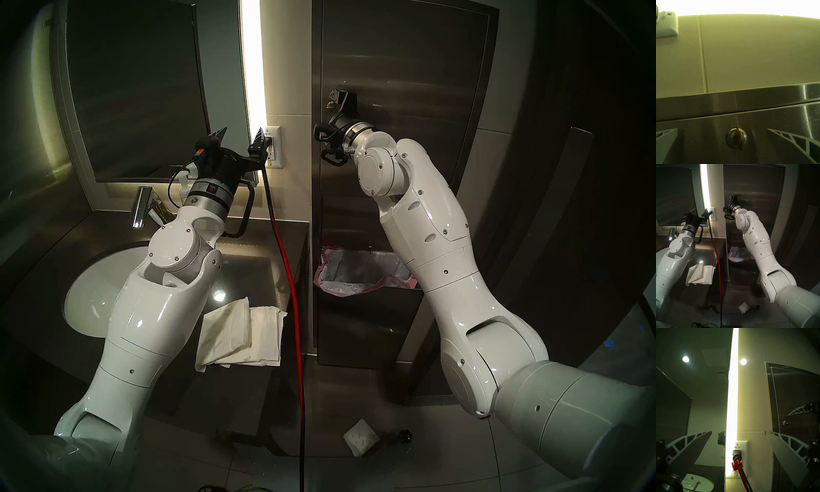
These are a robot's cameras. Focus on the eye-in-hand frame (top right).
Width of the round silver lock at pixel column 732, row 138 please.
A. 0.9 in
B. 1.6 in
A
